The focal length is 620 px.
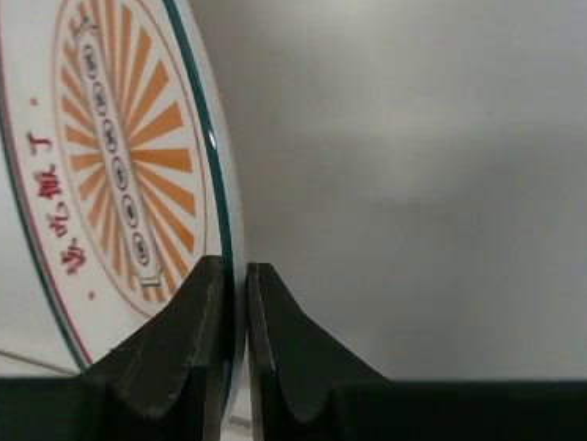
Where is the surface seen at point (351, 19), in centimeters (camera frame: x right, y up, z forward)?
(1.7, 5.8, 17.6)

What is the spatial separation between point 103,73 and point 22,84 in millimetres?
53

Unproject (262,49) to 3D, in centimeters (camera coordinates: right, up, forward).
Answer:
(-1.0, 5.4, 19.2)

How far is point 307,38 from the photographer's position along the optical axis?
0.603ft

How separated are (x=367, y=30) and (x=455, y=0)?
25 mm

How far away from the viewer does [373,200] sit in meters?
0.19

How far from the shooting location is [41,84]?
234 mm

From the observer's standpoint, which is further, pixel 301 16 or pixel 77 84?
pixel 77 84

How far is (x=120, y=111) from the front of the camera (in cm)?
20.6

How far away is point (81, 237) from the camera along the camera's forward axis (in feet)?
0.80

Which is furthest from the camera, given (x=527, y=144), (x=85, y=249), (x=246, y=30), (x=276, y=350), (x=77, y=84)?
(x=85, y=249)

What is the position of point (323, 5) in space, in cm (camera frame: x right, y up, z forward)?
(0.9, 6.3, 17.8)

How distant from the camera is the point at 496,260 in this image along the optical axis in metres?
0.18

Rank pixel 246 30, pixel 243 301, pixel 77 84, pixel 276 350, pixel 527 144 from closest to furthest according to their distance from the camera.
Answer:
pixel 276 350
pixel 243 301
pixel 527 144
pixel 246 30
pixel 77 84

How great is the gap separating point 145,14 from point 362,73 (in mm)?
68

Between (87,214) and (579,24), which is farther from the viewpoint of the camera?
(87,214)

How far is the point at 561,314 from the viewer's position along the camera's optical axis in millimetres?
176

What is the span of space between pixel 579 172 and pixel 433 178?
38 mm

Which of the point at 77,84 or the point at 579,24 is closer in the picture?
the point at 579,24

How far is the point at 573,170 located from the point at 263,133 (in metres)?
0.09

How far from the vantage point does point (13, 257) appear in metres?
0.32

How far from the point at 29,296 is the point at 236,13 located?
0.683 feet

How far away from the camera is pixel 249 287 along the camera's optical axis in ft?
0.41
